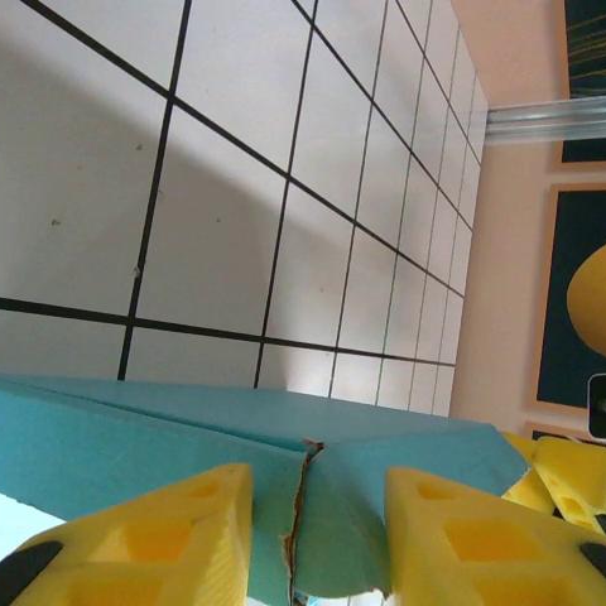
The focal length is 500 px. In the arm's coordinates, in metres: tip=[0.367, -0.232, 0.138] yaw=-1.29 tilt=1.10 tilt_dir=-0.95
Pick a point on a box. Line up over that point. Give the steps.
Box: at (159, 429)
Going straight down, the gripper lands at: (173, 448)
Offset right in the image ≈ -0.003 m
Offset up in the image ≈ 0.005 m
Image right, in the arm's axes = (cos(yaw), sin(yaw)) = (cos(-1.29), sin(-1.29)) = (0.277, -0.961)
Image up, in the arm's axes = (-sin(yaw), cos(yaw)) = (0.961, 0.277)
Move = offset right × image right + offset up × image up = -0.003 × (0.277, -0.961) + 0.005 × (0.961, 0.277) = (0.004, 0.004) m
Goal = tip + move = (0.367, -0.232) + (0.004, 0.004) = (0.371, -0.228) m
Length of the move = √(0.004² + 0.004²) = 0.006 m
Already lined up (within 0.02 m)? 0.006 < 0.02, so yes
